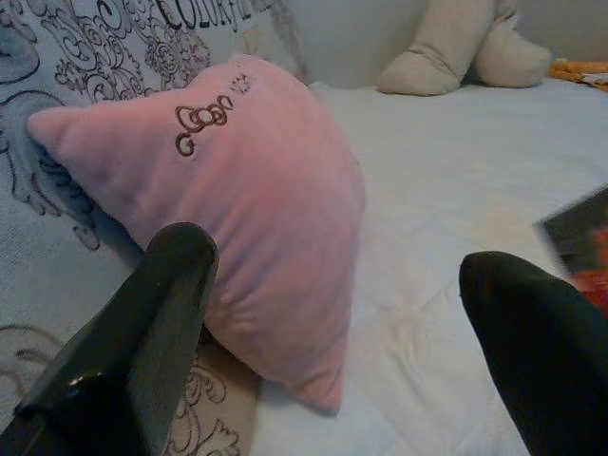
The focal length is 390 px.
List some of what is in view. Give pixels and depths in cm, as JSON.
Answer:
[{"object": "pink pillow", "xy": [237, 218], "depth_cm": 24.9}]

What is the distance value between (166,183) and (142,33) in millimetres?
203

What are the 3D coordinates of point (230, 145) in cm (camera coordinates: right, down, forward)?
(-4.9, -5.4, 25.3)

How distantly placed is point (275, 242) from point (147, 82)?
20.0cm

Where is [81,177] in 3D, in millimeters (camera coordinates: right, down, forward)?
(-130, -30, 224)

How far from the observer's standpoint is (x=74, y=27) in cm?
26.3

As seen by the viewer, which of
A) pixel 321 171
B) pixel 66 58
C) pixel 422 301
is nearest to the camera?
pixel 66 58

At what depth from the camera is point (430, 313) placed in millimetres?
382

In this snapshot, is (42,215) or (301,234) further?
(301,234)

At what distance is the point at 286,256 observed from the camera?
266 mm

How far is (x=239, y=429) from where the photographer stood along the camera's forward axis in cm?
27.3

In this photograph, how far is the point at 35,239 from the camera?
0.193 metres

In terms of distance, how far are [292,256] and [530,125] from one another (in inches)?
32.03

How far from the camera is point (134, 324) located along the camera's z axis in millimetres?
62

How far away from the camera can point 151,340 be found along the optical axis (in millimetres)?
63

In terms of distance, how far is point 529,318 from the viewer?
75 millimetres

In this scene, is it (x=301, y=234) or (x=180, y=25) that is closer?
(x=301, y=234)

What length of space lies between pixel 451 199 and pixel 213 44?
406mm
